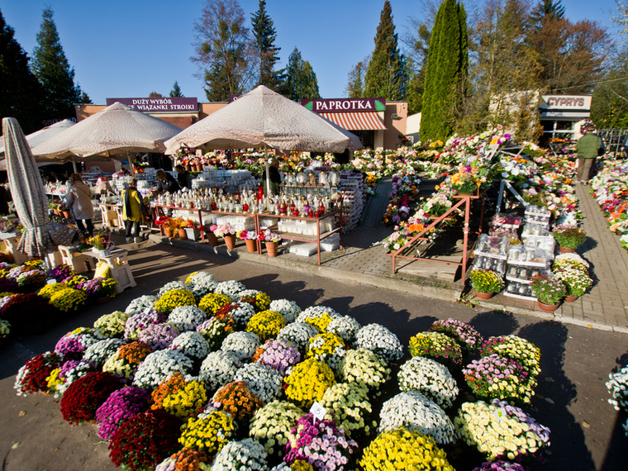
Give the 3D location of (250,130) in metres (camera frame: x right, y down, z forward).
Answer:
(-1.08, -1.78, 5.32)

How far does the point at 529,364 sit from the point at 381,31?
46458 mm

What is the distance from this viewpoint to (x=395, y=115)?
78.7 ft

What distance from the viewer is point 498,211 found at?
6462 mm

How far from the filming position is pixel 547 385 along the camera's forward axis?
317 cm

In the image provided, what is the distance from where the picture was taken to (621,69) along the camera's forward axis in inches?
718

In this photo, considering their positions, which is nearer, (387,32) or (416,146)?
(416,146)

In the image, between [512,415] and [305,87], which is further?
[305,87]

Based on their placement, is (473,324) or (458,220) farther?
(458,220)

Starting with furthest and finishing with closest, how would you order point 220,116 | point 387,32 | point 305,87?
1. point 305,87
2. point 387,32
3. point 220,116

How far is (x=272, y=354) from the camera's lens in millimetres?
2997

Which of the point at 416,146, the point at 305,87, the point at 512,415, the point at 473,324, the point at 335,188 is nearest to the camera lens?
the point at 512,415

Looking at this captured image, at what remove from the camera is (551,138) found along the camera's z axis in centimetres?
1702

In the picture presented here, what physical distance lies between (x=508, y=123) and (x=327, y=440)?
14.1 m

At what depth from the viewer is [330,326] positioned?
3558 mm

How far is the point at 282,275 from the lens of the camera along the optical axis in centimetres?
626

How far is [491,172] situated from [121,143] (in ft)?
25.1

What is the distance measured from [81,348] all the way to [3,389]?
2.94 feet

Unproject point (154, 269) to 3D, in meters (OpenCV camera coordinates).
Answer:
(-3.49, 0.75, 6.82)

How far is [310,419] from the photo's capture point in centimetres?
228

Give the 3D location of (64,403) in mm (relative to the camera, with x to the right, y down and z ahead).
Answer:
(-2130, 1435, 2645)

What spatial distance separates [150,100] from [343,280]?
71.5 feet

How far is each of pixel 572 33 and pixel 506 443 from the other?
42517 millimetres
